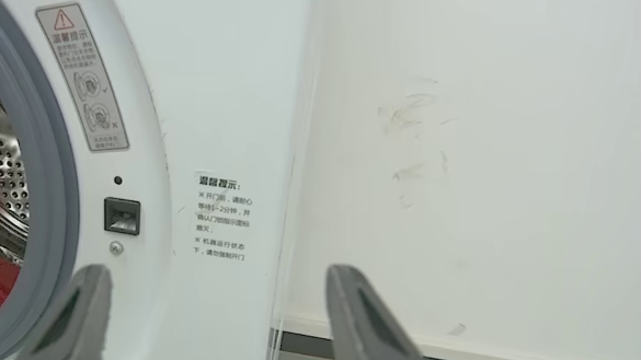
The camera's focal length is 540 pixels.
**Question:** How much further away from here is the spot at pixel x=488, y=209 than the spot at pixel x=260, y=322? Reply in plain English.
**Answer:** The gap is 60.6 cm.

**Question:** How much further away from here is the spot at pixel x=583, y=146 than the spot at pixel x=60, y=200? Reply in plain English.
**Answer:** The gap is 57.4 cm.

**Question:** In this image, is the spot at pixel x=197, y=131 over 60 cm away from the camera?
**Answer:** Nope.

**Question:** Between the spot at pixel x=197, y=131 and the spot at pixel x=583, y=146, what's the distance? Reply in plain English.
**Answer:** Best guess: 74.7 cm.

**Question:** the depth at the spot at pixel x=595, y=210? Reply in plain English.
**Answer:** Roughly 90.8 cm from the viewpoint.

